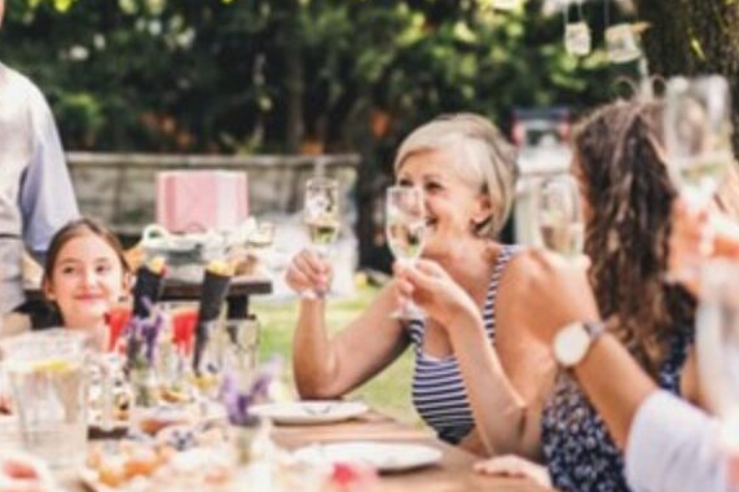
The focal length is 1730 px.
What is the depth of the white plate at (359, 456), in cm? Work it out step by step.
Endpoints: (293, 452), (442, 460)
Physical span: about 26.4 cm
Apparent span = sqrt((442 - 293)^2 + (460 - 452)^2) = 149 px
Depth = focal length * physical span / apparent span = 1730 * 26.4 / 149 = 306.5 cm
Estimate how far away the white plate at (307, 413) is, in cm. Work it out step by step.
Endpoints: (259, 411), (369, 411)
Physical span: about 23.3 cm
Apparent span = 369 - 259 = 110 px
Depth = focal length * physical span / apparent span = 1730 * 23.3 / 110 = 366.4 cm
